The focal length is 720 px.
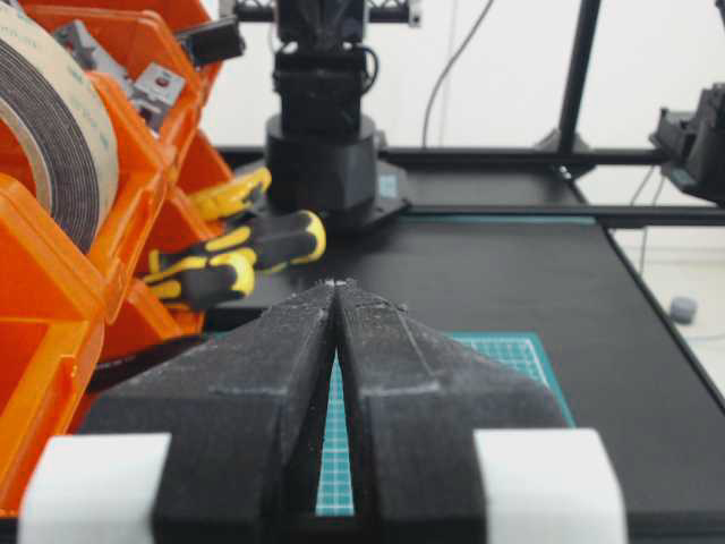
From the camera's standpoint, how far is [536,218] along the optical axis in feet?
2.64

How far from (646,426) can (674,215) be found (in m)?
0.80

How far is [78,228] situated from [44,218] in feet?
0.12

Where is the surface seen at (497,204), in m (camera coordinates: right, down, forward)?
(0.175, -0.074, 0.847)

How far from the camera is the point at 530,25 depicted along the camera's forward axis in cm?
178.6

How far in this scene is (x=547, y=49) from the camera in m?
1.82

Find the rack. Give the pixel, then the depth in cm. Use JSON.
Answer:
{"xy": [45, 306], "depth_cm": 20.6}

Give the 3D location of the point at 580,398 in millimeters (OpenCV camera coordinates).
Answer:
(36, 20, 111)

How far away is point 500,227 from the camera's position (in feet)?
2.60

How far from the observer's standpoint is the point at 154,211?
289 mm

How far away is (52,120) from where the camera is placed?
0.22m

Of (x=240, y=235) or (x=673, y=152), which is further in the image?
(x=673, y=152)

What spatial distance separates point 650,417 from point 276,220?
0.32 m

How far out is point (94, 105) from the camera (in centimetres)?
23.9

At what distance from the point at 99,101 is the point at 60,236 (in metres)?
0.06

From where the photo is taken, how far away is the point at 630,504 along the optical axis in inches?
3.80

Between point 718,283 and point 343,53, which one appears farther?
point 718,283

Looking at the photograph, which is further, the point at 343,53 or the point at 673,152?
the point at 673,152
